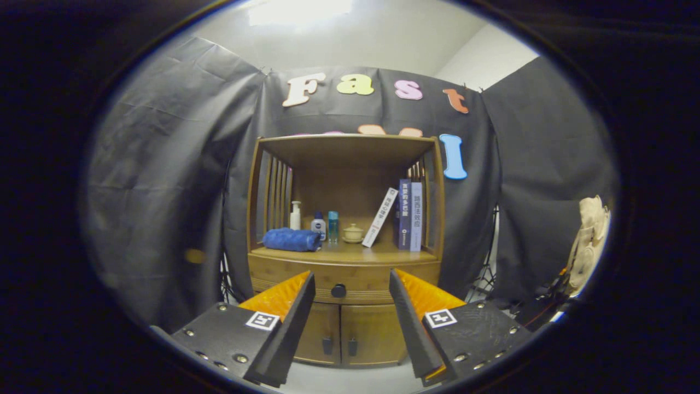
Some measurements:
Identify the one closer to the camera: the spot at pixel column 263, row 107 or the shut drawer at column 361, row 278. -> The nearer one is the shut drawer at column 361, row 278.
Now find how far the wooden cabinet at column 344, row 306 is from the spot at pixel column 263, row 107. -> 45.5 inches or so.
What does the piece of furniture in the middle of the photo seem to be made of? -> It seems to be made of wood.
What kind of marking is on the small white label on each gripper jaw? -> A black-and-white square marker pattern
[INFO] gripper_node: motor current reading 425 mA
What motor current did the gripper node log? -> 425 mA
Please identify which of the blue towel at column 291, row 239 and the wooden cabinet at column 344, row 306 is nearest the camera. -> Should be the wooden cabinet.
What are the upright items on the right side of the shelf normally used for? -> Reading
